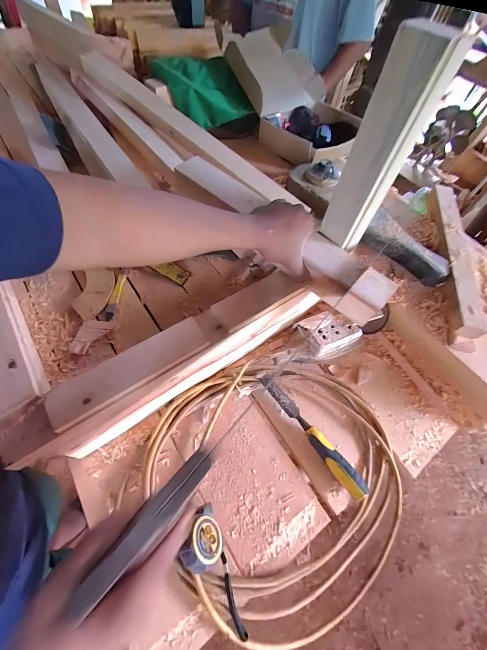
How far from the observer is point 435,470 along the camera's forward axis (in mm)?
1279

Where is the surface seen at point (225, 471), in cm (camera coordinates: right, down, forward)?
(-3.0, 24.2, 44.2)

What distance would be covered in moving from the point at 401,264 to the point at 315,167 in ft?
1.035

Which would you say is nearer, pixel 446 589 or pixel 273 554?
pixel 273 554

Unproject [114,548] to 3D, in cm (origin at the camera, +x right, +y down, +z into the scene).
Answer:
(-10.4, 18.0, 21.6)

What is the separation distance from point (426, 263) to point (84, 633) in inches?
28.26

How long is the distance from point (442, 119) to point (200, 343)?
92.59 inches

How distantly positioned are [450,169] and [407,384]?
243.2 cm

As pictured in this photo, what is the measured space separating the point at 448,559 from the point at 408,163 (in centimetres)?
232.0

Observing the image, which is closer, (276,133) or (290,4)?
(276,133)

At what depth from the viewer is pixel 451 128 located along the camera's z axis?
1.769 m

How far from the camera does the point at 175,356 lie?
387mm

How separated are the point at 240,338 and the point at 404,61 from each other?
39.0 centimetres

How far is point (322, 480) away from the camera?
0.454 metres

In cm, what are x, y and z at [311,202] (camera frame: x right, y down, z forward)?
(16.9, -30.8, 66.1)

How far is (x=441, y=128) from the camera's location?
1.677m

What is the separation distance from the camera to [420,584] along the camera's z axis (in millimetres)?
1046

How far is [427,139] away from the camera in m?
1.757

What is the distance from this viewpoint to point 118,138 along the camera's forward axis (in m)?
0.686

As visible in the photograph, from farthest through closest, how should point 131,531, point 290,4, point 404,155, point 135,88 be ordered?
point 290,4
point 135,88
point 404,155
point 131,531

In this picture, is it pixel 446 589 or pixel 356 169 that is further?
pixel 446 589

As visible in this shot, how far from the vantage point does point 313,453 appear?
470 mm

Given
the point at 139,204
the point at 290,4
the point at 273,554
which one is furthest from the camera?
the point at 290,4
